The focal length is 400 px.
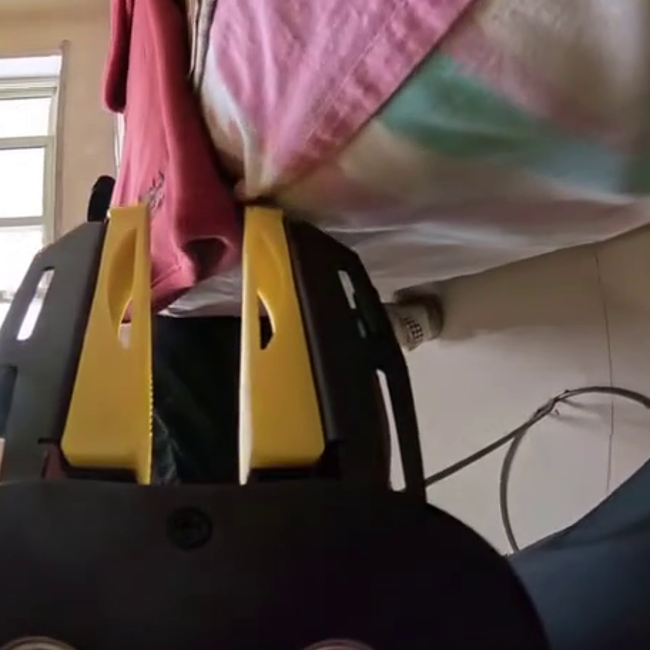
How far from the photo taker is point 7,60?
4.918 ft

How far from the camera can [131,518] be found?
0.049 meters

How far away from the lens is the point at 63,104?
1.691 m

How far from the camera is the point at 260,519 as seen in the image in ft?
0.178

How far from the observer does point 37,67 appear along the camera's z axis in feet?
5.444

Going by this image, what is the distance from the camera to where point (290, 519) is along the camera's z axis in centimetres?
5.5

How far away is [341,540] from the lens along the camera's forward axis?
2.18 inches

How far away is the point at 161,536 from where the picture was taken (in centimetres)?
4.9

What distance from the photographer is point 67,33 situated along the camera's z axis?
64.27 inches
